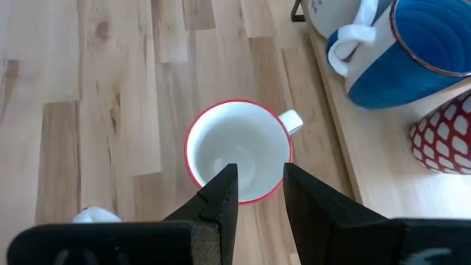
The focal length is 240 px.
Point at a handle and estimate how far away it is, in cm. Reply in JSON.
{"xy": [290, 118], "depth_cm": 21.0}
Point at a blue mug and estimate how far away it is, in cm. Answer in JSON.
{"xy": [409, 62], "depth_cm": 18.2}
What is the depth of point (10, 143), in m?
0.266
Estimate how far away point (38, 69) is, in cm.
29.4
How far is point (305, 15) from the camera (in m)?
0.318
